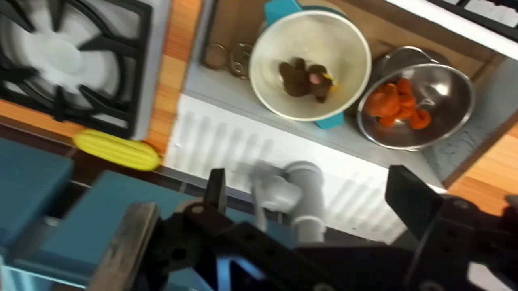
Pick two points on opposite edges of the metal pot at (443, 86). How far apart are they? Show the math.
Actual size ≈ 12.0 cm
Opposite edges: (399, 149), (437, 54)
Size in the image = √((437 - 399)² + (149 - 54)²) = 102 px
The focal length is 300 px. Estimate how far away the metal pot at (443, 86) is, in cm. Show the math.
Distance from the camera = focal length · actual size / size in the image = 300 · 12.0 / 102 = 35.3 cm
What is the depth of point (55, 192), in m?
0.28
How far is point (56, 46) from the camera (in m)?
0.27
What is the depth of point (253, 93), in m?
0.37
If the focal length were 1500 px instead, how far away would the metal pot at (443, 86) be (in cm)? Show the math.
Distance from the camera = focal length · actual size / size in the image = 1500 · 12.0 / 102 = 176.5 cm
